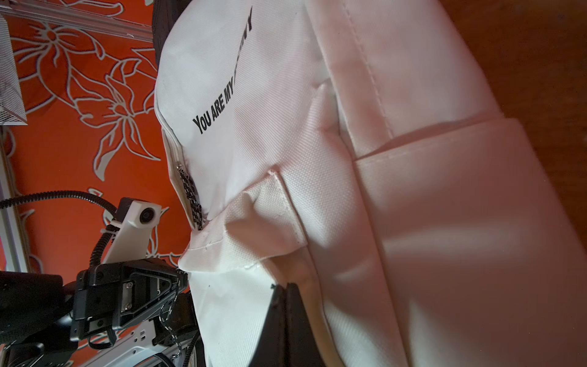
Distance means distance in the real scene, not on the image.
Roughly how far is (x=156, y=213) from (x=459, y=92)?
34.6 centimetres

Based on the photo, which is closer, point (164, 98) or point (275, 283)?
point (275, 283)

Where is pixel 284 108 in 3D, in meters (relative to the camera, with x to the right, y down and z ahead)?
(-0.001, -0.036, 0.115)

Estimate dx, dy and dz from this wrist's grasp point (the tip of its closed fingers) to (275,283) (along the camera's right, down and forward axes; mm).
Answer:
(-5, -2, 6)

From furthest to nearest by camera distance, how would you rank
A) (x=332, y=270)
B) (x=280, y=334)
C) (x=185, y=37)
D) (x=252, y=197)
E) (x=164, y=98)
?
1. (x=164, y=98)
2. (x=185, y=37)
3. (x=252, y=197)
4. (x=332, y=270)
5. (x=280, y=334)

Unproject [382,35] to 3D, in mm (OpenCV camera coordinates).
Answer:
(37, -52, 80)

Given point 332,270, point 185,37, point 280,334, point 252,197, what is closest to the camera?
point 280,334

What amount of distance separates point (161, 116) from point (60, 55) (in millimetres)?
629

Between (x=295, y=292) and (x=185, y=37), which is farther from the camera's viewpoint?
(x=185, y=37)

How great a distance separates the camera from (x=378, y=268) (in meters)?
0.09

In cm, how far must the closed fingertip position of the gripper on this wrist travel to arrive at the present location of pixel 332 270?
2.5

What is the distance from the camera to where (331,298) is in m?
0.10

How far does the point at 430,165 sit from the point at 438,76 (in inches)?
1.14

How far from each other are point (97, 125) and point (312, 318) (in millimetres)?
839

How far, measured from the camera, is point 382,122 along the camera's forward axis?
0.263 ft

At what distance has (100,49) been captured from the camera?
2.125 feet

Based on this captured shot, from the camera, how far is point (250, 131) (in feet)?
0.46

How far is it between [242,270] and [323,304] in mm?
52

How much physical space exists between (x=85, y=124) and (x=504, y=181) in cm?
89.5

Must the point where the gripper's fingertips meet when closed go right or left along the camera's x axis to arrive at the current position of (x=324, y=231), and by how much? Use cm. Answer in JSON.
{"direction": "right", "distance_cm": 1.9}

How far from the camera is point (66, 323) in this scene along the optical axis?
0.25m

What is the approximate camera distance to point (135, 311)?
0.23 m

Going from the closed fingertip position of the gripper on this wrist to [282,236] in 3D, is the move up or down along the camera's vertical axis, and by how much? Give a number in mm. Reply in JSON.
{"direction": "up", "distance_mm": 21}

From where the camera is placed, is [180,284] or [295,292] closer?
[295,292]

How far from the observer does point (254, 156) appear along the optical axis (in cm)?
13.4

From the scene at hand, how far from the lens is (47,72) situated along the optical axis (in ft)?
1.91

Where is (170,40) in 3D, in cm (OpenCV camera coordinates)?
(-13.6, -15.0, 24.1)
